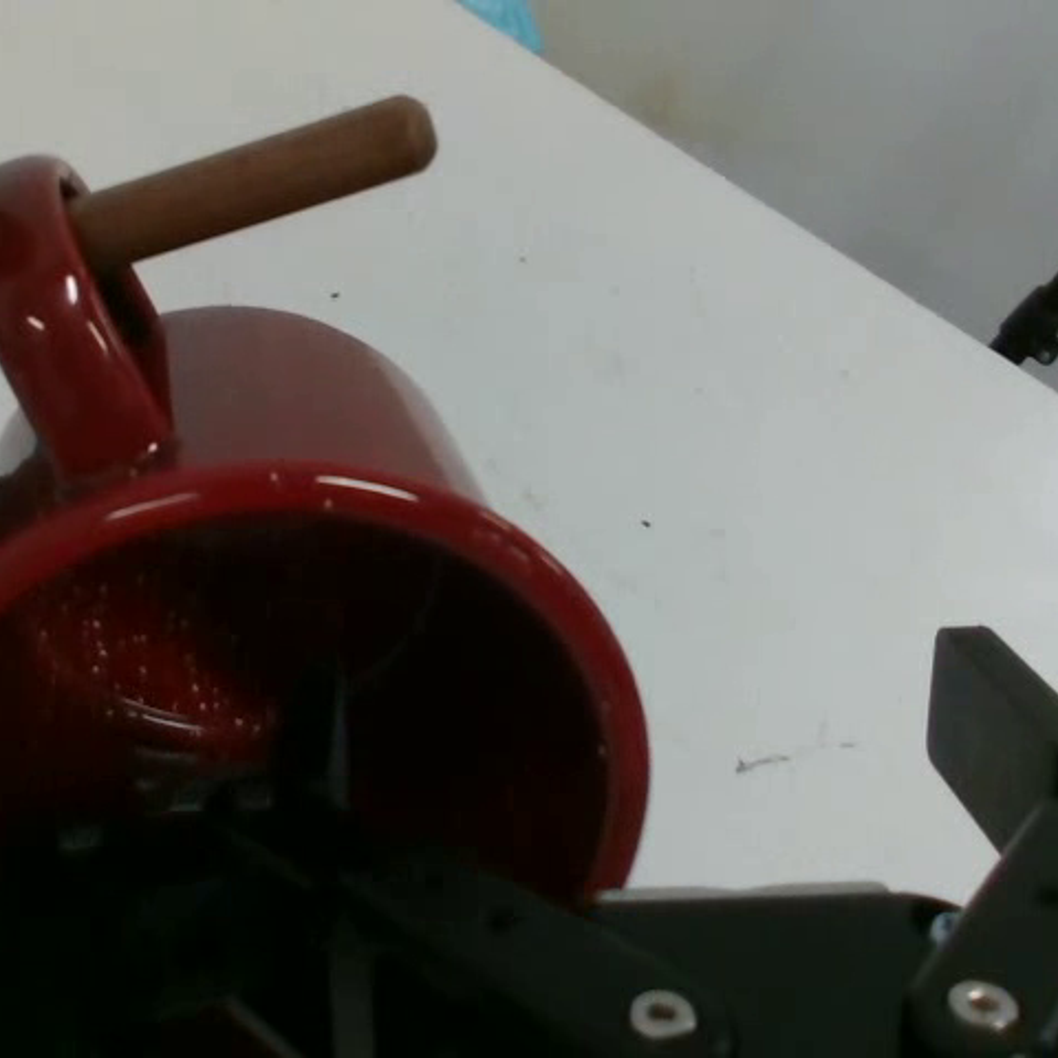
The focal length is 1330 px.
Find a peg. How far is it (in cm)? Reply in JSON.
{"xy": [254, 181], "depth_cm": 15.4}
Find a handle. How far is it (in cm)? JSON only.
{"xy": [56, 307], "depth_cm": 15.6}
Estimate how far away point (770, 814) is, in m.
0.460
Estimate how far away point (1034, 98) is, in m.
0.957
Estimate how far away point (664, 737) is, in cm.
46.7
